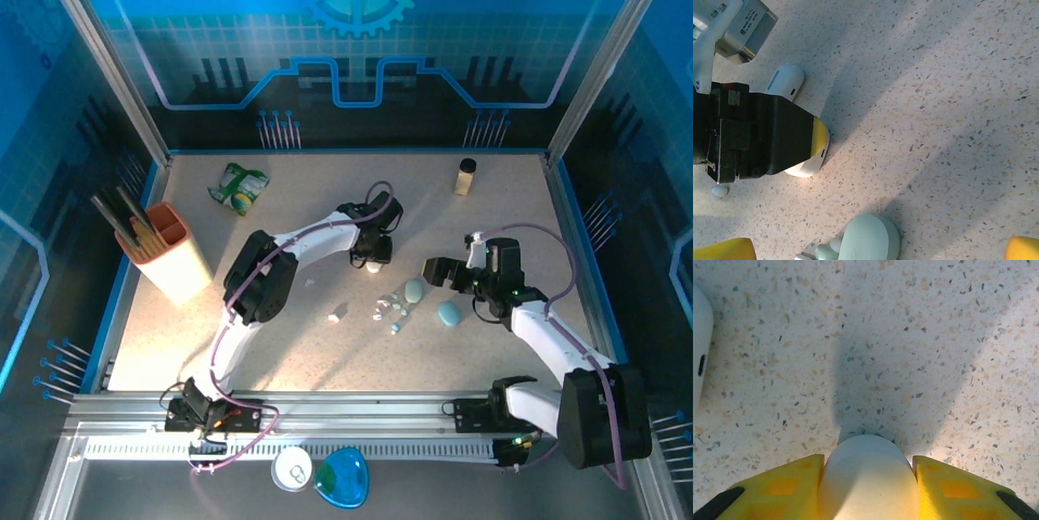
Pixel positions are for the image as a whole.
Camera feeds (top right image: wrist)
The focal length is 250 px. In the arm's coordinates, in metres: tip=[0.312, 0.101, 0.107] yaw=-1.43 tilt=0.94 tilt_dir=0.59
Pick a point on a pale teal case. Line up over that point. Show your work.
Pale teal case: pixel (865, 256)
Going straight down, the gripper lands at: (950, 249)
Offset right in the image ≈ -0.053 m
Offset up in the image ≈ -0.004 m
Image right, in the arm's axes = (cos(yaw), sin(yaw)) = (cos(-1.43), sin(-1.43)) = (0.140, -0.990)
Image up, in the arm's axes = (-sin(yaw), cos(yaw)) = (0.990, 0.140)
Move = offset right × image right + offset up × image up = -0.053 × (0.140, -0.990) + (-0.004) × (0.990, 0.140) = (-0.011, 0.052) m
Goal = tip + move = (0.312, 0.101) + (-0.011, 0.052) = (0.301, 0.153) m
Length of the move = √((-0.011)² + 0.052²) = 0.053 m
Lined up already (within 0.02 m)? 0.053 ≥ 0.02, so no
